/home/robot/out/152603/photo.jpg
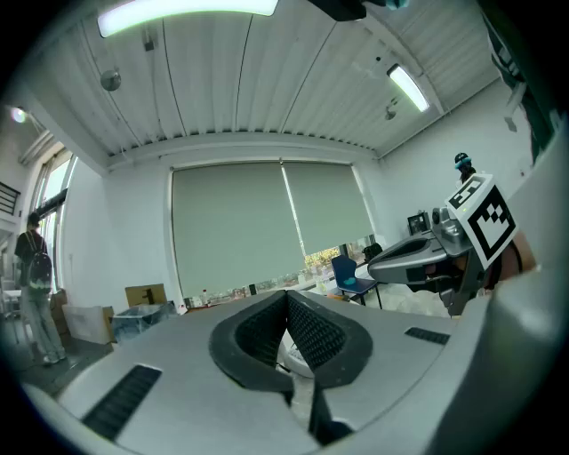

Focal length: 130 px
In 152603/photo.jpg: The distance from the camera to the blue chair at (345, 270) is 2.0 m.
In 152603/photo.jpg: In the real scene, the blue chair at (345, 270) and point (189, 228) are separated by 2.5 m, point to point.
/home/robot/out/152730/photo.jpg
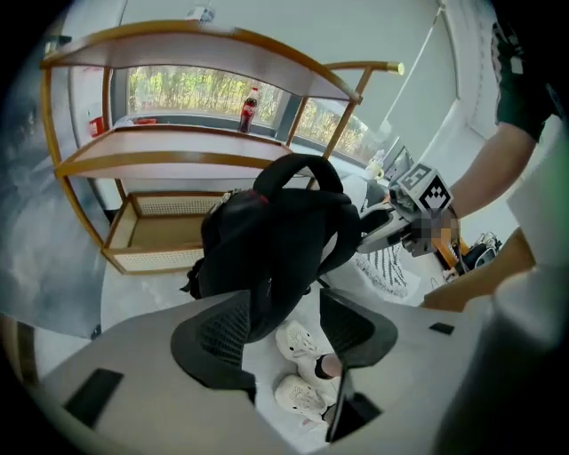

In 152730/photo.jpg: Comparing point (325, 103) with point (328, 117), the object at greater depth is point (328, 117).
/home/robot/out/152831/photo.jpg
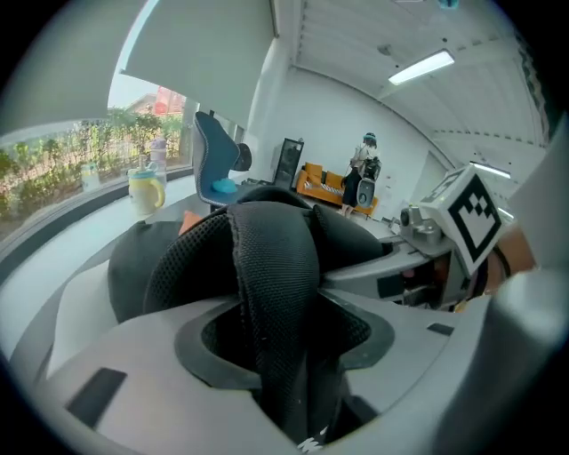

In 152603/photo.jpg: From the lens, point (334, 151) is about 2.8 m away.
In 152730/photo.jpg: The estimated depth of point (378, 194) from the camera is 1.0 m.
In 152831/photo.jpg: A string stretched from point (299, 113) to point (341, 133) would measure 1.2 m.
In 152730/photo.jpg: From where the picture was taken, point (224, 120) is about 0.6 m away.
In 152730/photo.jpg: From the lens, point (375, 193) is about 1.0 m away.
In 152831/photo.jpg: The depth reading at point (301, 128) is 2.9 m.
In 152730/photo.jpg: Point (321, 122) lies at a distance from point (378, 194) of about 0.8 m.
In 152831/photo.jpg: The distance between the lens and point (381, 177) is 3.3 m.
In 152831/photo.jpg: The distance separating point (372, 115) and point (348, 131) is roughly 0.9 m.
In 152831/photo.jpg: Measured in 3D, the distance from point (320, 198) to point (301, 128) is 1.8 m.
